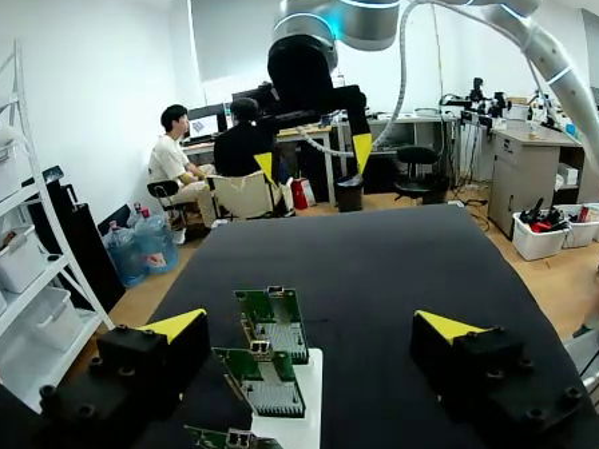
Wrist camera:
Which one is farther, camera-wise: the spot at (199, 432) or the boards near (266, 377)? Looks like the boards near (266, 377).
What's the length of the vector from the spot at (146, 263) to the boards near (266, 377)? About 2.03 metres, straight-line.
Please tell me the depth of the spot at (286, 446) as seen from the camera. 0.24 metres from the camera.
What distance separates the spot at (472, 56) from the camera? 2.20 metres.
